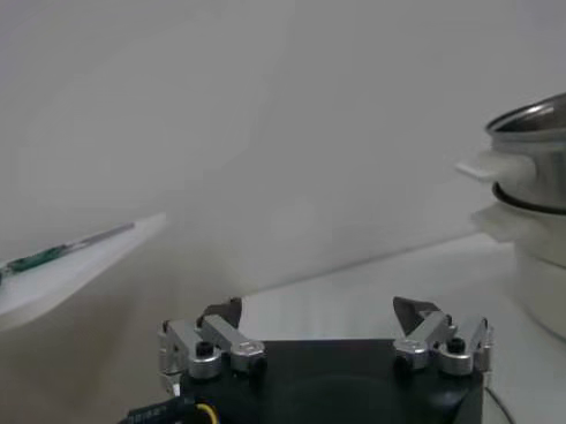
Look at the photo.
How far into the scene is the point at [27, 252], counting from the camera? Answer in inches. 29.2 in.
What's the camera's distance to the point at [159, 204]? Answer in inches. 27.5 in.
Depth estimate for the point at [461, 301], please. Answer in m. 0.487 m.
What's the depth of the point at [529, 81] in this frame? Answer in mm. 611 mm.
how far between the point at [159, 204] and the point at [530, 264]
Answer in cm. 58.2 cm.
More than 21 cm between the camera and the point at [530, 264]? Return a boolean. True
